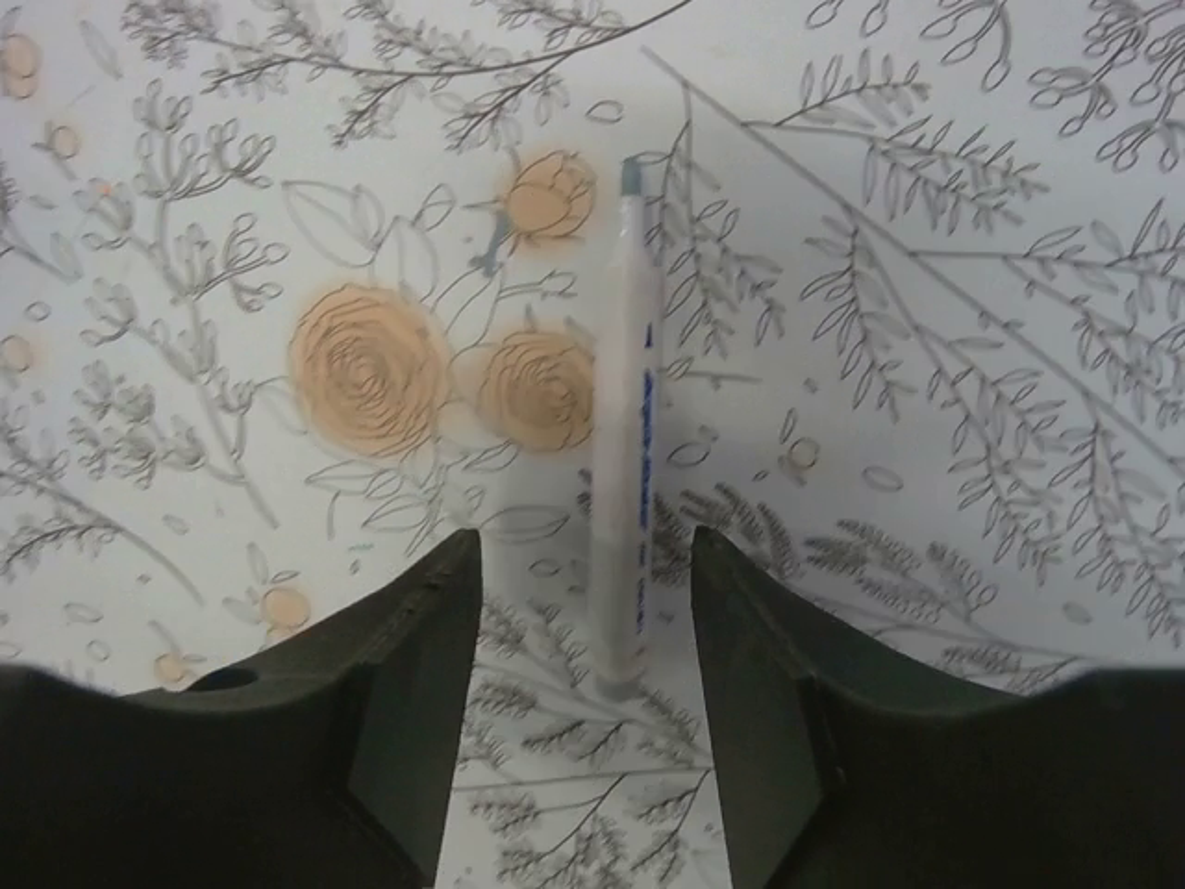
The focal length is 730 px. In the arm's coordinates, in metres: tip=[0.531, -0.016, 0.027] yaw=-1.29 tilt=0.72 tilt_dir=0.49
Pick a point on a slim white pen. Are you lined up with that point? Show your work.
Slim white pen: pixel (626, 341)
Spot straight below the gripper: (597, 529)
Gap right in the picture: about 0.007 m
Gap up in the picture: about 0.042 m
Picture right, in the arm's axes = (cos(yaw), sin(yaw)) = (cos(-1.29), sin(-1.29)) = (0.277, -0.961)
Picture up, in the arm's axes = (-sin(yaw), cos(yaw)) = (0.961, 0.277)
Move = gap right * picture right + gap up * picture up = 0.007 * (0.277, -0.961) + 0.042 * (0.961, 0.277) = (0.042, 0.005) m
New position = tip + move = (0.531, -0.016) + (0.042, 0.005) = (0.573, -0.011) m
Distance to move = sqrt(0.042^2 + 0.005^2) = 0.042 m
Lined up (within 0.02 m)? 0.042 >= 0.02, so no
